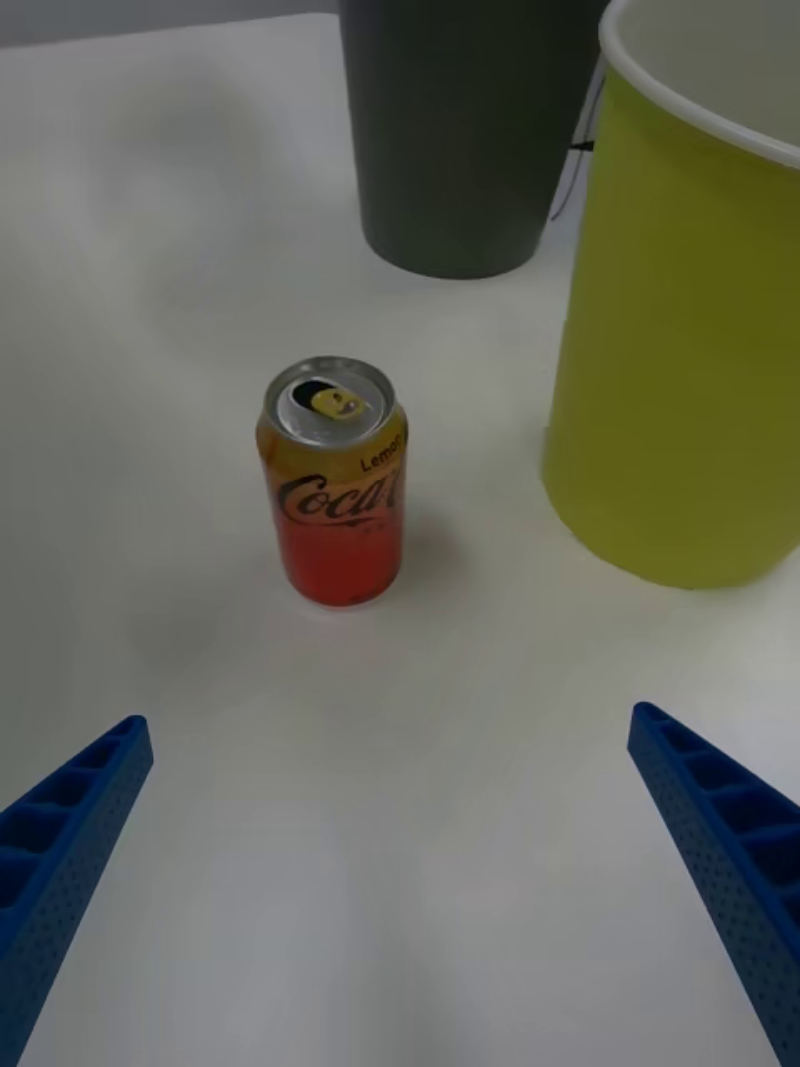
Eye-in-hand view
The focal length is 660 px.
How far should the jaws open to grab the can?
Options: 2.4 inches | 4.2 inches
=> 2.4 inches
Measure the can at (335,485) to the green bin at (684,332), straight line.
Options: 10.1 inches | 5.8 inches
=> 5.8 inches
